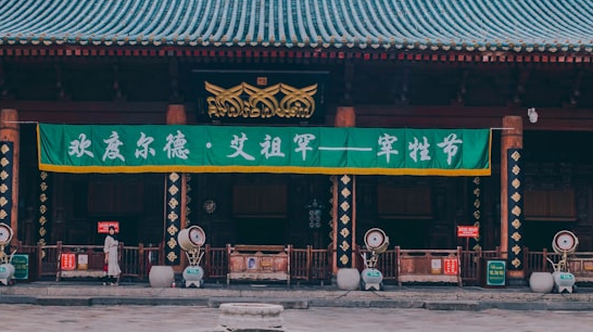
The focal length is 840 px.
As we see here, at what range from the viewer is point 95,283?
15605 mm

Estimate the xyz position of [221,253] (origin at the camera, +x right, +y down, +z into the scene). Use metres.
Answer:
(-1.46, 1.67, 16.29)

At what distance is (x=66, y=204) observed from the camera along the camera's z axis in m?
19.1

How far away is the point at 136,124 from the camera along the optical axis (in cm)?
1615

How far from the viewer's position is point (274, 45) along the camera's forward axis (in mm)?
14584

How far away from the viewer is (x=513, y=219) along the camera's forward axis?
1610 cm

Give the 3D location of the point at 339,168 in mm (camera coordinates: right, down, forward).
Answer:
(797, 46, 15822)

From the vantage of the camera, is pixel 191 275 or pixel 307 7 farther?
pixel 307 7

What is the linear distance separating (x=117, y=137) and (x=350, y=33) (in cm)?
482

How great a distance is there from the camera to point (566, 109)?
1656 cm

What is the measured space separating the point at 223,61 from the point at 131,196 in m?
4.77

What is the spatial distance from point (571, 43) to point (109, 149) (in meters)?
8.58

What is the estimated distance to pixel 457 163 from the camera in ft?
52.5

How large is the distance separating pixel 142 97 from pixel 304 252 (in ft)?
14.2

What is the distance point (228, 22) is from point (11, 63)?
4.28 m

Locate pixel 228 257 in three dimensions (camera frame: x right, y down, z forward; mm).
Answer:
(-1247, 1674, 15523)

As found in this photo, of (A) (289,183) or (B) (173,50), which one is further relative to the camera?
(A) (289,183)

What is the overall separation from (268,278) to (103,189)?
17.7 feet

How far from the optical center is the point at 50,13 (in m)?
17.4

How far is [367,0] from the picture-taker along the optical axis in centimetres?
1867

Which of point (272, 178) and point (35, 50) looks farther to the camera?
point (272, 178)
